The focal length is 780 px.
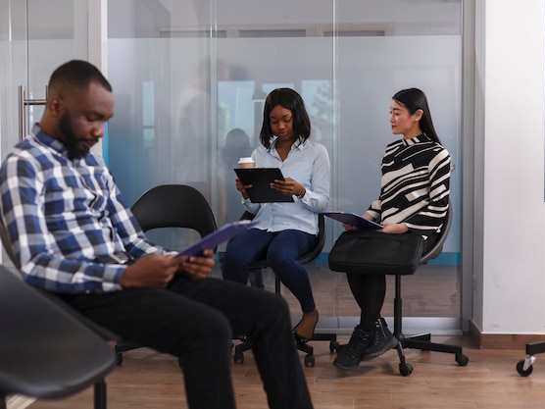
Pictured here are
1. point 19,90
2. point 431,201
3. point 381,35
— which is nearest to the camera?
point 19,90

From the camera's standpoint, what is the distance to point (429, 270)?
181 inches

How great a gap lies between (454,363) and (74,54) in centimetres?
243

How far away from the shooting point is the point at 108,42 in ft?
15.1

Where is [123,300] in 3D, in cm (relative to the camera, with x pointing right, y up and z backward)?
(-41, -27, -216)

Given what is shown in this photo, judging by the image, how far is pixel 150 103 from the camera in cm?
463

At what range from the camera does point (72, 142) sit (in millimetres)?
2260

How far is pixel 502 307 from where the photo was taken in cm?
425

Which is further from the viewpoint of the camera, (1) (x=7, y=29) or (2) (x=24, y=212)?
(1) (x=7, y=29)

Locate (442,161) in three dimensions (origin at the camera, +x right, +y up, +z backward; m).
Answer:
(0.83, 0.21, -3.84)

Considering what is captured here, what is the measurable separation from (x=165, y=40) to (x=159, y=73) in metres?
0.19

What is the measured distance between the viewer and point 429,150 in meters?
3.90

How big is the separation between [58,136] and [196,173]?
2.39 m

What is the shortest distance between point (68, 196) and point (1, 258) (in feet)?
2.68

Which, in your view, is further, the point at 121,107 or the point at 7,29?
the point at 121,107

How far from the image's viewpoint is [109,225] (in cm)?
243

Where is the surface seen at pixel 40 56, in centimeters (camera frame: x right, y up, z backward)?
(-102, 65, -344)

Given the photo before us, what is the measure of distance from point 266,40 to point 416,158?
1.25 metres

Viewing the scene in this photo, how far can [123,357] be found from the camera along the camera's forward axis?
4097 millimetres

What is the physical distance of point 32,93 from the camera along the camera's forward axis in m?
3.36

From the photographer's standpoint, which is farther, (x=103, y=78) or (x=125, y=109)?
(x=125, y=109)

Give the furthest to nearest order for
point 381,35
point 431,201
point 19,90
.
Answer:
point 381,35, point 431,201, point 19,90

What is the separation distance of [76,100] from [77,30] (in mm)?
1871
